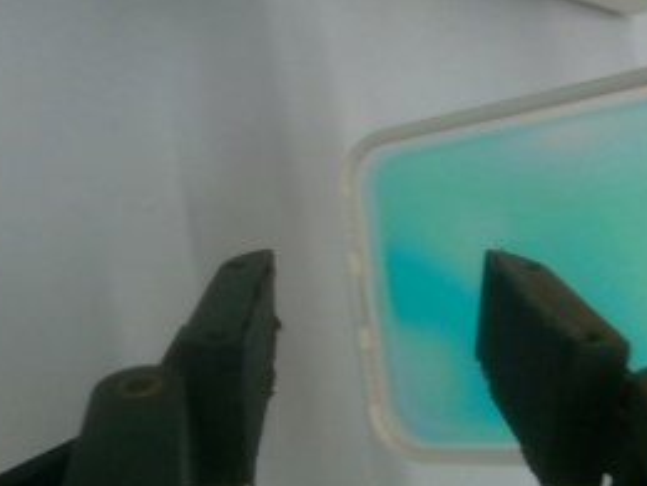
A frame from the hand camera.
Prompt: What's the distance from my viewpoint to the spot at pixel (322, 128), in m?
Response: Approx. 0.196 metres

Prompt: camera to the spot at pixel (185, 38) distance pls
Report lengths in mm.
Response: Approx. 177 millimetres

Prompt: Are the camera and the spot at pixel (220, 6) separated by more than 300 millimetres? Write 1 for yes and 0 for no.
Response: 0

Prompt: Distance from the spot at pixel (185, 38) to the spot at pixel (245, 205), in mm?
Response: Approx. 57 millimetres

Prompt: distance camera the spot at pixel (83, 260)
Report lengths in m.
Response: Approx. 0.148 metres

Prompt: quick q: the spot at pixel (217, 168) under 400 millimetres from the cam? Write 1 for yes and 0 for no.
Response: 1

